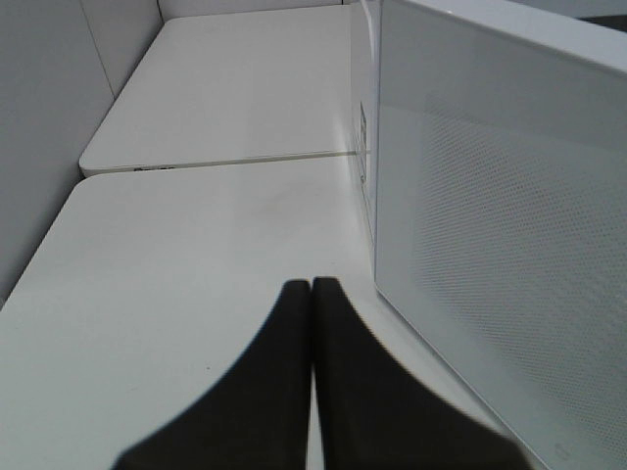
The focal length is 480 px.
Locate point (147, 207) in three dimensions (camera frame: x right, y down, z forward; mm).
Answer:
(-186, -7, 549)

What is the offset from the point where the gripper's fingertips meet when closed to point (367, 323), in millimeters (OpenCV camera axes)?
(46, 59, 278)

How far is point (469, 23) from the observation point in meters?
0.210

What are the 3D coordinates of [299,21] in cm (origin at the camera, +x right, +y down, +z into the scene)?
(-2.6, -39.9, 100.6)

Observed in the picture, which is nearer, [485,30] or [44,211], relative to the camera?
[485,30]

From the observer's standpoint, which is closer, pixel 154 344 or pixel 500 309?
pixel 500 309

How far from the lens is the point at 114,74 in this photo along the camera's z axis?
2.521 ft

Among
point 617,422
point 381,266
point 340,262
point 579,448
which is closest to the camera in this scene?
point 617,422

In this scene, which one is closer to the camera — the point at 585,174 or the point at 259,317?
the point at 585,174

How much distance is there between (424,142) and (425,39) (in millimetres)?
59

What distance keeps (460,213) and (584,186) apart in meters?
0.082

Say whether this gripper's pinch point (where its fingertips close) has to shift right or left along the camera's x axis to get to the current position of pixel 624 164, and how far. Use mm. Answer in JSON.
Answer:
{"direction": "right", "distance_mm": 114}

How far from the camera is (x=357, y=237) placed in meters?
0.482

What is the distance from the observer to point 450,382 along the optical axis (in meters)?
0.353

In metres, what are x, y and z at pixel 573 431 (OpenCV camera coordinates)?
(0.141, 0.118, 0.264)

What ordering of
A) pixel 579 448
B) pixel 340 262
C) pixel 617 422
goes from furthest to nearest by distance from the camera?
pixel 340 262
pixel 579 448
pixel 617 422

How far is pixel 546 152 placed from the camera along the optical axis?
0.677 ft

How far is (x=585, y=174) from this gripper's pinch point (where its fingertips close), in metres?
0.140

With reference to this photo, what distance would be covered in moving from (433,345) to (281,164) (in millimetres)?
307

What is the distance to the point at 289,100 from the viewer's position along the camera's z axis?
726mm

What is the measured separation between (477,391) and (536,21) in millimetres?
247

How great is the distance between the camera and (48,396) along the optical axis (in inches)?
14.60

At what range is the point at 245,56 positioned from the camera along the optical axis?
0.876 meters

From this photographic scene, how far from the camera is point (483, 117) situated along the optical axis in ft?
0.749

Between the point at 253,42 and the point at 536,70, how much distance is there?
806 millimetres

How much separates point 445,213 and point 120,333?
28.9 centimetres

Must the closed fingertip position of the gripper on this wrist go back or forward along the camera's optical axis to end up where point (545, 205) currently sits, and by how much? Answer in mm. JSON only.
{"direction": "forward", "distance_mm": 98}
